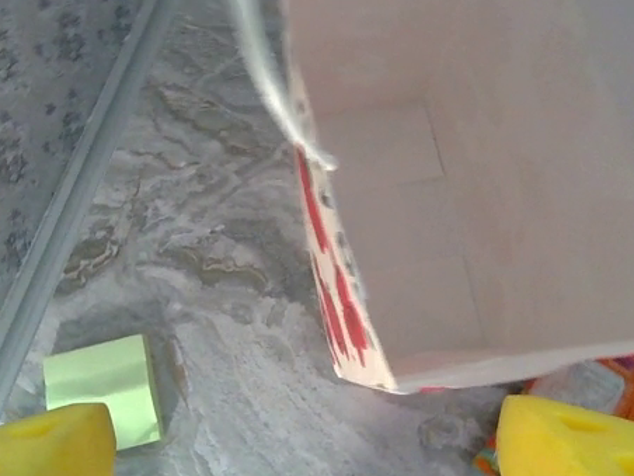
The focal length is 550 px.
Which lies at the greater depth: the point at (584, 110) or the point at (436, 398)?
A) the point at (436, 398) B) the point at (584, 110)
A) the point at (436, 398)

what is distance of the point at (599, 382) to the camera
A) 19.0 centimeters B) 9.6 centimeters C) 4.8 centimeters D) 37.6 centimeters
D) 37.6 centimeters

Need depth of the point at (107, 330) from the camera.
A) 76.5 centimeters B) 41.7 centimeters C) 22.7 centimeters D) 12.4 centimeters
B) 41.7 centimeters

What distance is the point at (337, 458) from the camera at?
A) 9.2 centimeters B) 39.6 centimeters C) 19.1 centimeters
B) 39.6 centimeters

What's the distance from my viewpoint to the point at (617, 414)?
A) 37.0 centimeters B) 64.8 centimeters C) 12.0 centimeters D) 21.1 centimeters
A) 37.0 centimeters

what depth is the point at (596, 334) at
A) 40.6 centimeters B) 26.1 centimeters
B) 26.1 centimeters

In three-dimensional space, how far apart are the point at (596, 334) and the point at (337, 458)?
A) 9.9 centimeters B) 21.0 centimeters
B) 21.0 centimeters

